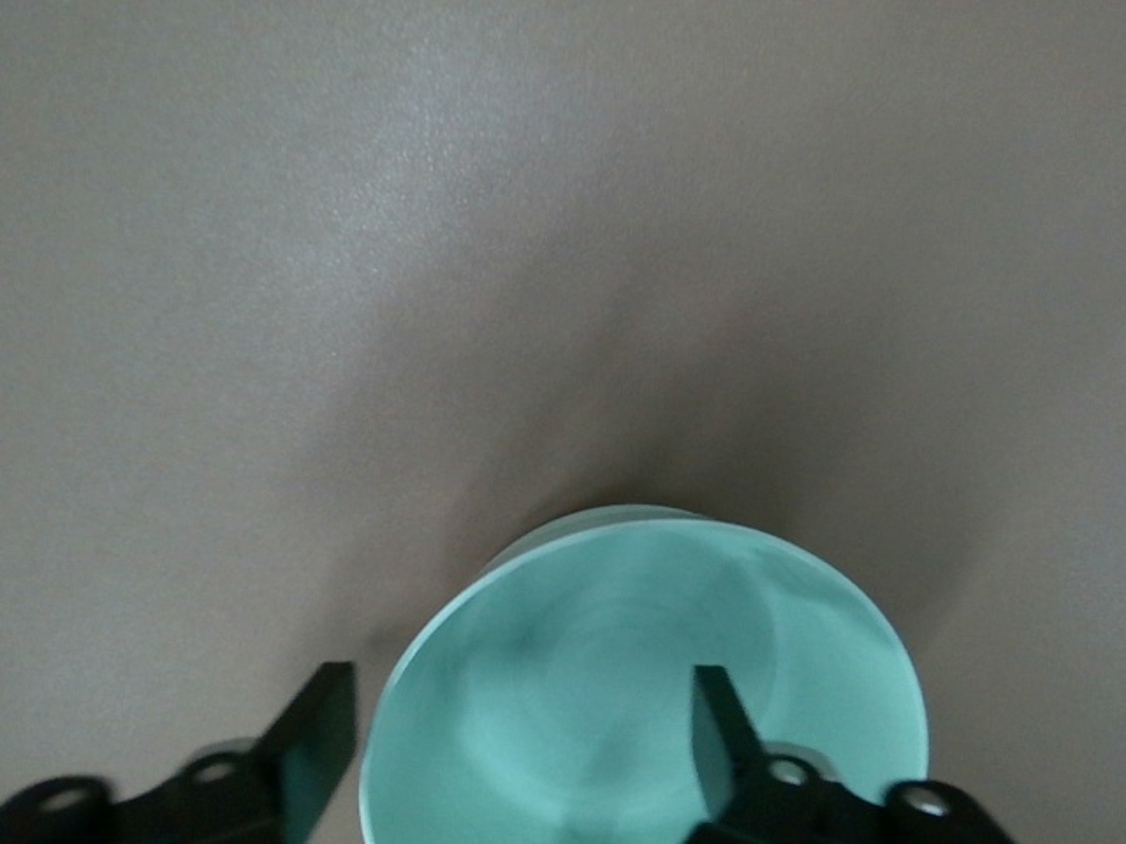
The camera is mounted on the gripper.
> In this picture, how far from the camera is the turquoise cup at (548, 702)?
Maybe 18.1 centimeters.
